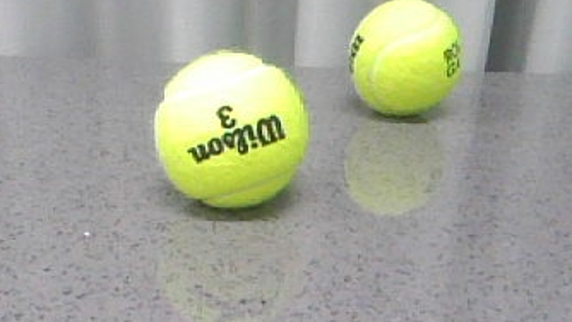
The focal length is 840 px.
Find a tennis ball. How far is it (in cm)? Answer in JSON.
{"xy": [232, 129], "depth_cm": 35.0}
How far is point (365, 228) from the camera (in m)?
0.367
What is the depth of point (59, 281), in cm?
31.8
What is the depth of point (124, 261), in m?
0.335
